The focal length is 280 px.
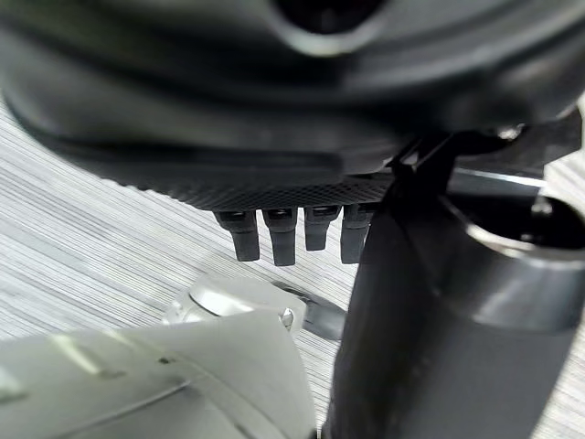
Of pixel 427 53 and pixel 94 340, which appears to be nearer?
pixel 427 53

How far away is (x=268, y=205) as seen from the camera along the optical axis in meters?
0.100

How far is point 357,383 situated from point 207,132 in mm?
70

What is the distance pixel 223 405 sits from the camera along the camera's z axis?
0.429 ft

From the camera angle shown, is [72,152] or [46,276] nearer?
[72,152]

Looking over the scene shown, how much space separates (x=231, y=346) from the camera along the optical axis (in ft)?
0.624

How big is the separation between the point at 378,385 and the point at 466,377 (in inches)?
0.78

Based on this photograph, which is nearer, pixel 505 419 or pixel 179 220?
pixel 505 419

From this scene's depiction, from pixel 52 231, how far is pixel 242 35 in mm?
712

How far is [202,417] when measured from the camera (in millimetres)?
118

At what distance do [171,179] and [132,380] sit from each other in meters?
0.113

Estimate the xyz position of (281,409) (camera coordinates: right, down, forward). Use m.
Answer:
(-0.015, 0.109, 0.169)

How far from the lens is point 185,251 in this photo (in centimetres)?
56.2

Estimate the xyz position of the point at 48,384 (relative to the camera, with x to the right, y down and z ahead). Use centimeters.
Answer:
(-11.0, 6.6, 11.7)

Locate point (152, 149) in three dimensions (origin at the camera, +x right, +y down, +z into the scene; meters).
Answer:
(-0.033, -0.018, 0.060)

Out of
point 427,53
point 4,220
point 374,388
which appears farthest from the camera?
point 4,220

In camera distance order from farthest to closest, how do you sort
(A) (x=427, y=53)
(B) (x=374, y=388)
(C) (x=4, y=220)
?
(C) (x=4, y=220) → (B) (x=374, y=388) → (A) (x=427, y=53)

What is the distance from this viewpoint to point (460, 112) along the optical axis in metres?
0.050

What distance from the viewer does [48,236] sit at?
553mm

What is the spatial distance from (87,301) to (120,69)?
27.19 inches

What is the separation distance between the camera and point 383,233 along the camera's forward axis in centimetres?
6.8

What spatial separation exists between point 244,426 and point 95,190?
1.953 ft

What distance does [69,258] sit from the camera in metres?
0.559
